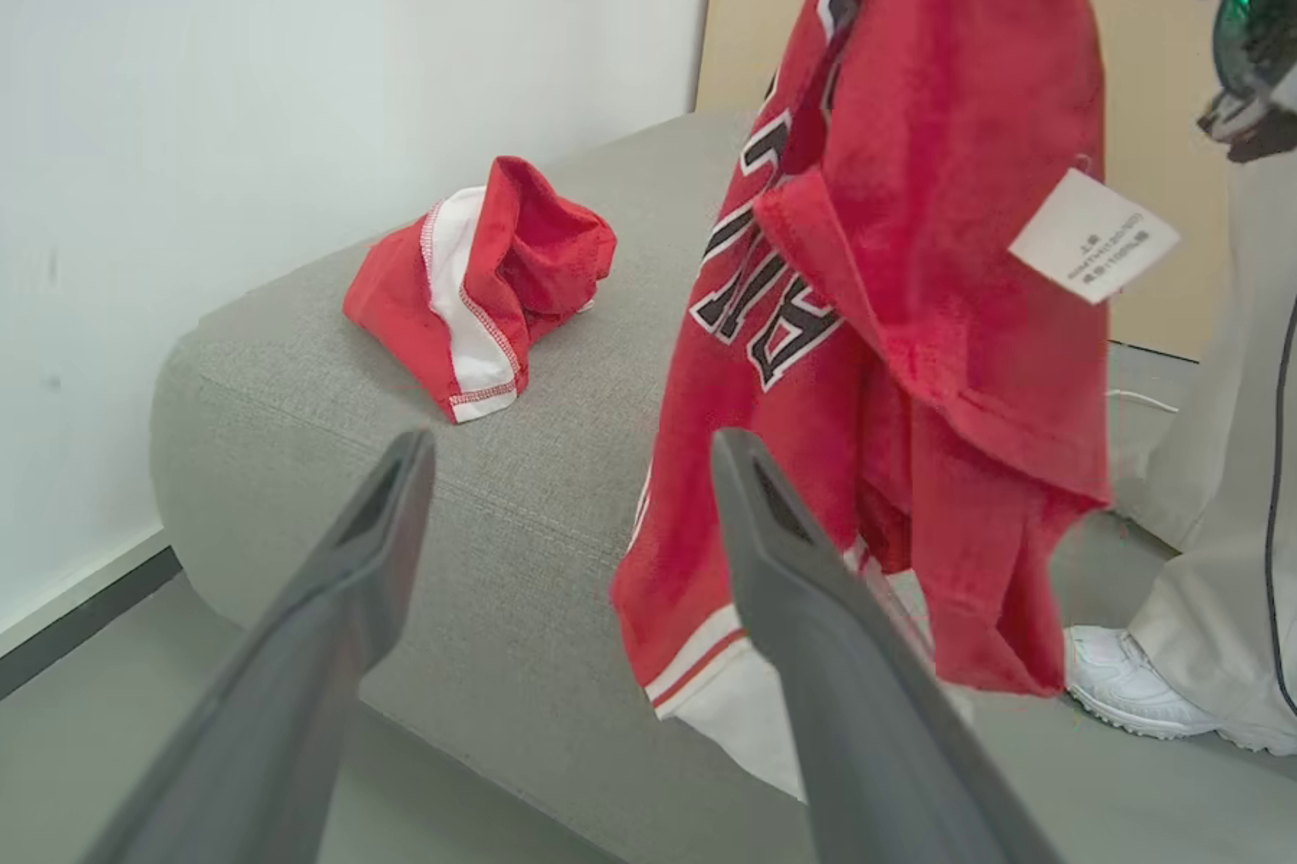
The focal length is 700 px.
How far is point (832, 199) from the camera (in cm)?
20.9
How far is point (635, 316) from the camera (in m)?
0.508
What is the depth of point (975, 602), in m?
0.232
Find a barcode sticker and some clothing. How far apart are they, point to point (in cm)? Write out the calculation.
Barcode sticker: pixel (1094, 241), depth: about 18.2 cm
Clothing: pixel (474, 280), depth: about 39.3 cm
Difference across the image: about 19.7 cm
Depth difference = 39.3 - 18.2 = 21.1 cm
Straight-line distance = sqrt(difference across the image^2 + depth difference^2) = sqrt(19.7^2 + 21.1^2) = 28.9 cm
